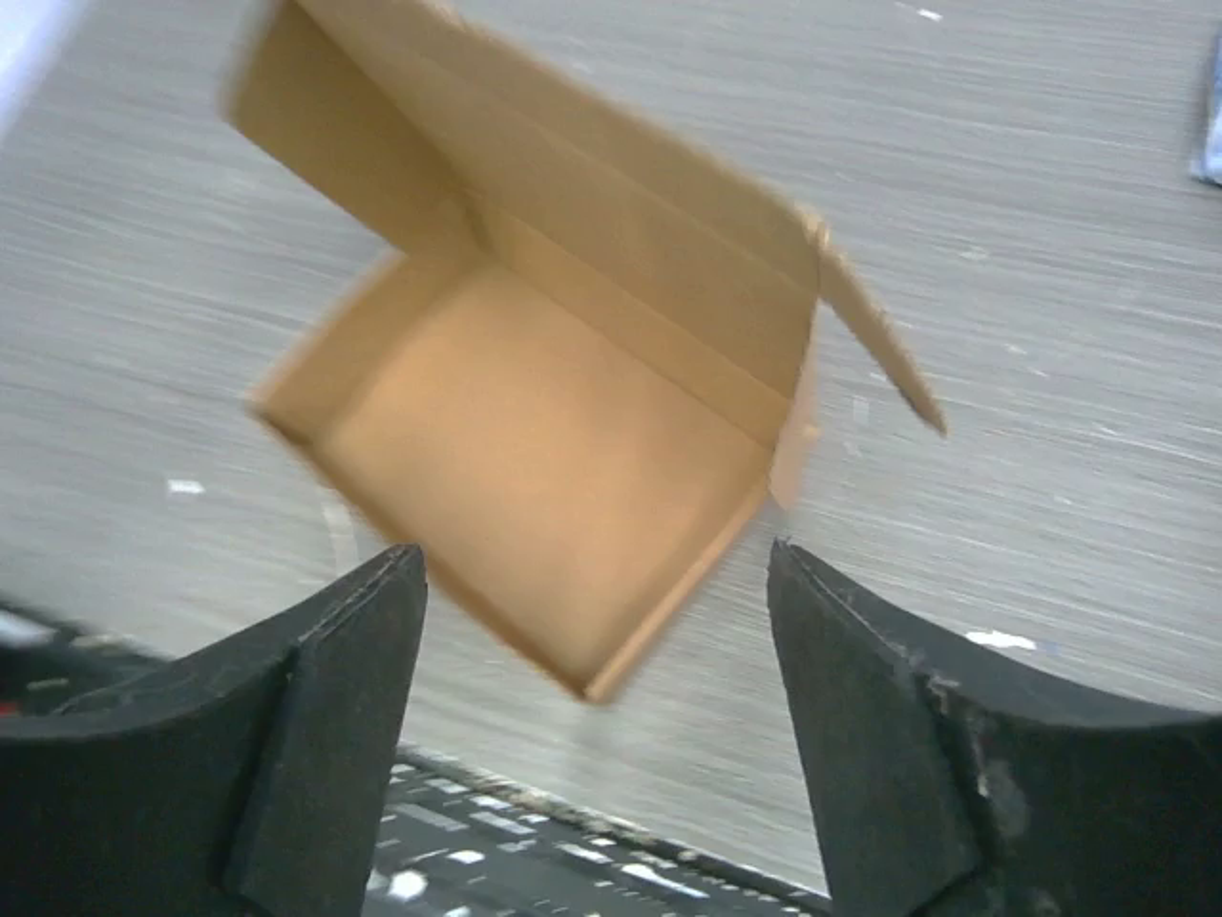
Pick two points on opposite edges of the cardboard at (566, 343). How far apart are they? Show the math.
Actual size ≈ 33.6 cm
Endpoints: (253, 51), (750, 516)
Apparent size = sqrt((750 - 253)^2 + (516 - 51)^2) = 681 px
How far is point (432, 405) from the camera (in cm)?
49.1
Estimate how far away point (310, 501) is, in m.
0.48
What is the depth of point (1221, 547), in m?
0.41
